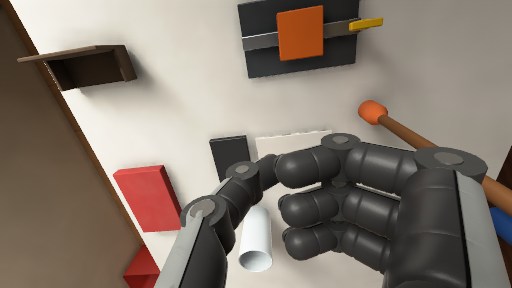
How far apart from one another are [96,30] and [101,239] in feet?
5.572

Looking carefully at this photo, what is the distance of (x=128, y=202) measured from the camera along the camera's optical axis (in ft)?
1.565

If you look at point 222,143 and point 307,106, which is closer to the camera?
point 307,106

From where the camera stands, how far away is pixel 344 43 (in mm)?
326

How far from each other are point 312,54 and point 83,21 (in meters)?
0.375

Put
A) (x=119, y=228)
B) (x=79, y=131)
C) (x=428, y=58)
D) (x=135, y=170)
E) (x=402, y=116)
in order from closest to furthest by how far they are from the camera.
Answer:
(x=428, y=58) → (x=402, y=116) → (x=135, y=170) → (x=79, y=131) → (x=119, y=228)

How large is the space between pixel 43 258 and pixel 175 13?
156.8 centimetres

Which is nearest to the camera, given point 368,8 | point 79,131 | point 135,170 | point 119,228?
point 368,8

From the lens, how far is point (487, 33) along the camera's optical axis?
319 mm

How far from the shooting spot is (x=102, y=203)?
1540mm

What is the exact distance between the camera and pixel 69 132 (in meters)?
1.353

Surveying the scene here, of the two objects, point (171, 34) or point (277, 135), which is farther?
point (277, 135)

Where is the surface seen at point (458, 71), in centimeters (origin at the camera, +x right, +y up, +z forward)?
(34.1, 12.2, 34.4)

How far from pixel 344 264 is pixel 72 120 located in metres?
1.723

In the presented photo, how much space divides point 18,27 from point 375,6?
68.28 inches

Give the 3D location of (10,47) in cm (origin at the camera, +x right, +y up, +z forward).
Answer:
(-130.8, 51.4, 109.0)

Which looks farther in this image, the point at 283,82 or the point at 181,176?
the point at 181,176

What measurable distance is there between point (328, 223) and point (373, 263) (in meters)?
0.024

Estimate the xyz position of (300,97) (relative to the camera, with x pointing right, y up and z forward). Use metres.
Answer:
(0.081, 0.085, 0.375)

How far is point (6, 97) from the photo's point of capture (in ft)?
3.448

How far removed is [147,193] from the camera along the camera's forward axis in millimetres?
463

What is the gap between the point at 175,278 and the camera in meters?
0.064

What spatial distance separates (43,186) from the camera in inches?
46.09
